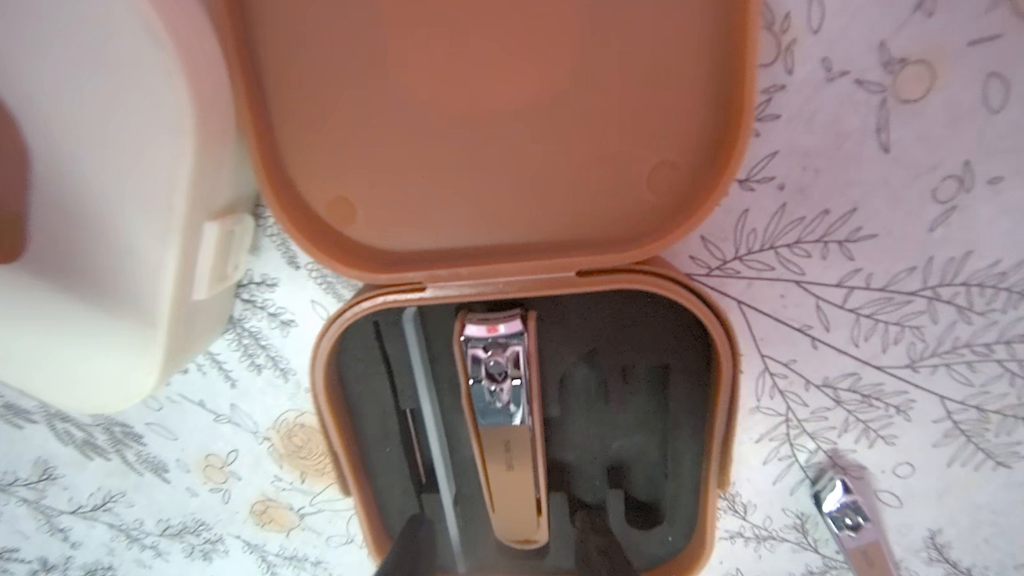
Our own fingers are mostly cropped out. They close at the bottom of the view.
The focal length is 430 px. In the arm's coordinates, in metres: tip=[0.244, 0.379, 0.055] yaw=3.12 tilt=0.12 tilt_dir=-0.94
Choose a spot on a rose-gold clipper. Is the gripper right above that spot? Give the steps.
Rose-gold clipper: at (503, 426)
Where the gripper would land: (511, 467)
Error right in the image ≈ -0.002 m
Error up in the image ≈ 0.013 m
Image right, in the arm's axes = (cos(yaw), sin(yaw)) = (cos(3.12), sin(3.12)) = (-1.000, 0.022)
Image up, in the arm's axes = (-sin(yaw), cos(yaw)) = (-0.022, -1.000)
Move = error right * image right + error up * image up = -0.002 * (-1.000, 0.022) + 0.013 * (-0.022, -1.000) = (0.002, -0.013) m
New position = tip + move = (0.244, 0.379) + (0.002, -0.013) = (0.246, 0.366) m
Length of the move = sqrt(0.002^2 + (-0.013)^2) = 0.013 m
Lined up (within 0.02 m)? 0.013 < 0.02, so yes
